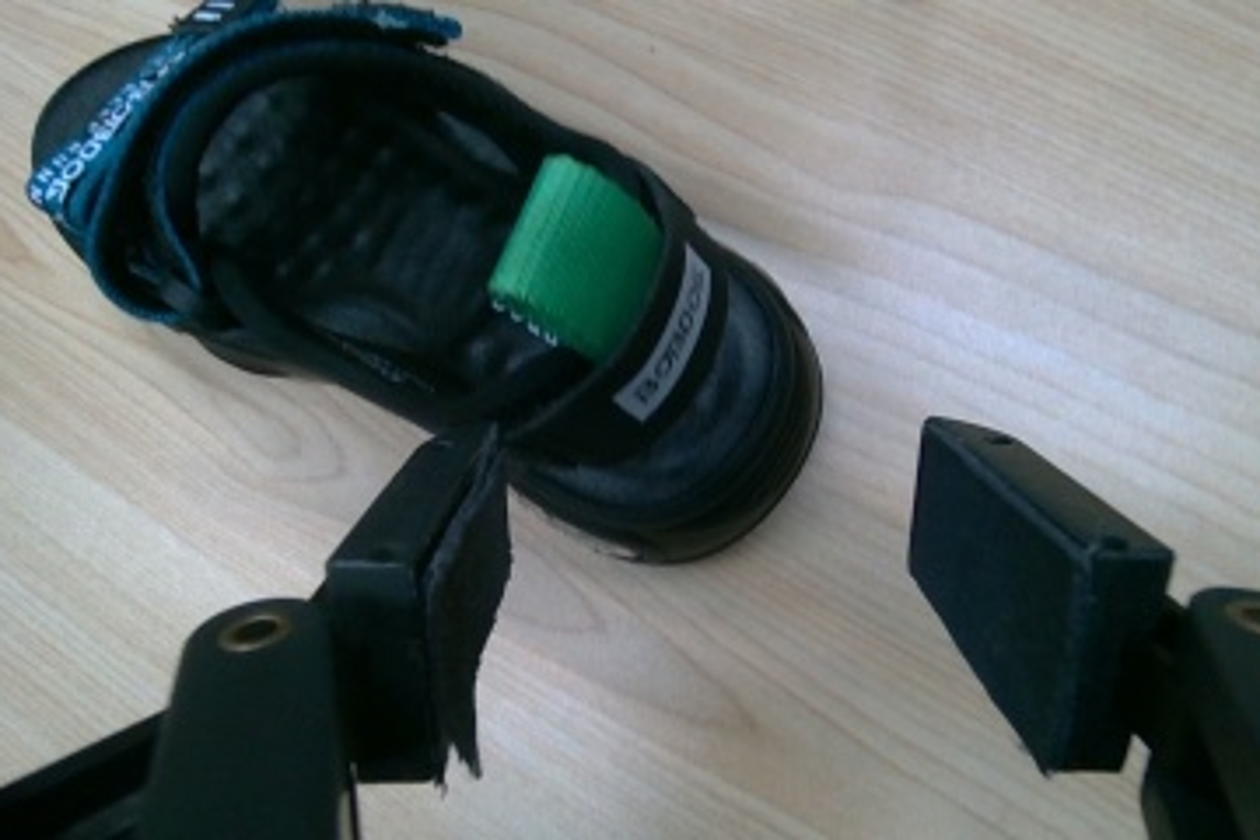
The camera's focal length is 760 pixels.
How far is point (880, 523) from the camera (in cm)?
16.9
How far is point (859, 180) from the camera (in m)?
0.187
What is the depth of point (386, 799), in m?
0.171
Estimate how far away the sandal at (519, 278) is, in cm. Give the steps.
Real size ~ 17.5 cm
Edge pixels: (86, 69), (817, 422)
Size in pixels = sqrt((817 - 86)**2 + (422 - 69)**2) = 812 px
Distance from the camera = focal length * real size / size in pixels = 760 * 17.5 / 812 = 16.4 cm
